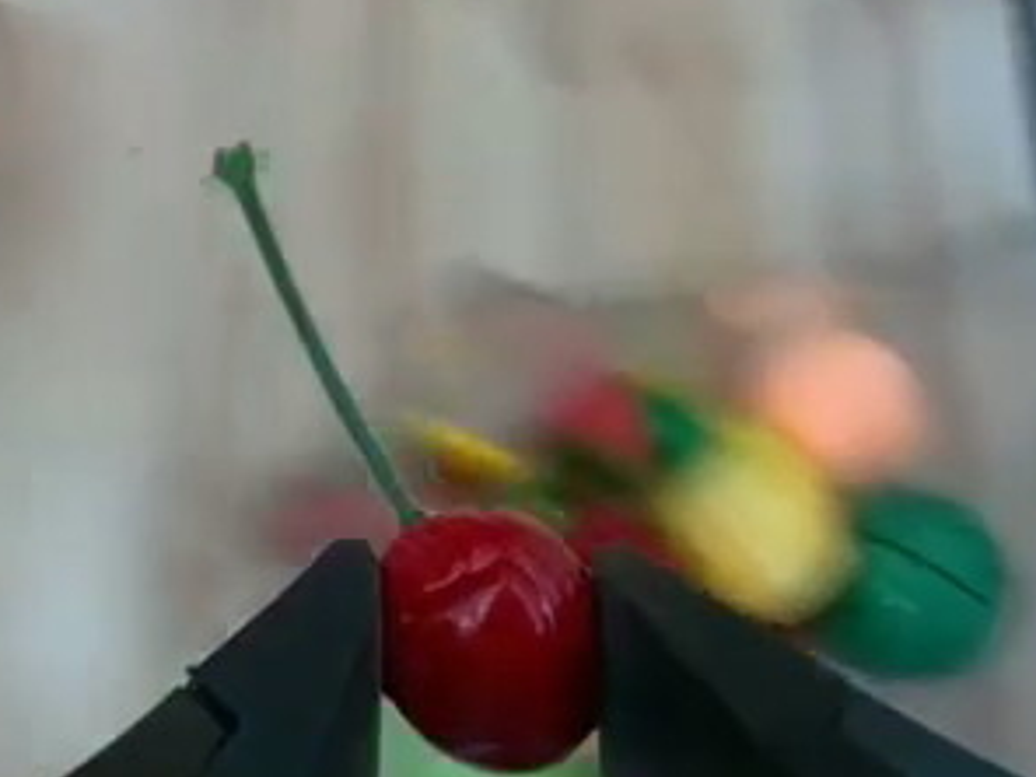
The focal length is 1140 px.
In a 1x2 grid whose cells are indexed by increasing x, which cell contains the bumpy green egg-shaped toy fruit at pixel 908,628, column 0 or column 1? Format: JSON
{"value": "column 1"}

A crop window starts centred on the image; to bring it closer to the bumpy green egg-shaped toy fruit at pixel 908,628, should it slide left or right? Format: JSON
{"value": "right"}

